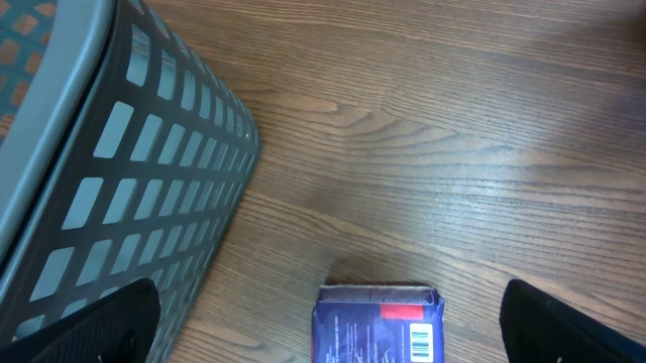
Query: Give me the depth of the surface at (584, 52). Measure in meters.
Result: Approx. 0.324 meters.
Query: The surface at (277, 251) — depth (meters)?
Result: Approx. 0.374 meters.
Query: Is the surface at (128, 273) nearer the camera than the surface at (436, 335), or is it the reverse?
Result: The surface at (128, 273).
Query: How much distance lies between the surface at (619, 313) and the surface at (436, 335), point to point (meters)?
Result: Approx. 0.182 meters.
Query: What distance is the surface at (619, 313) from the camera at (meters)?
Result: Approx. 0.307 meters.
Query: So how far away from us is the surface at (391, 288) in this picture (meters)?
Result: Approx. 0.316 meters.
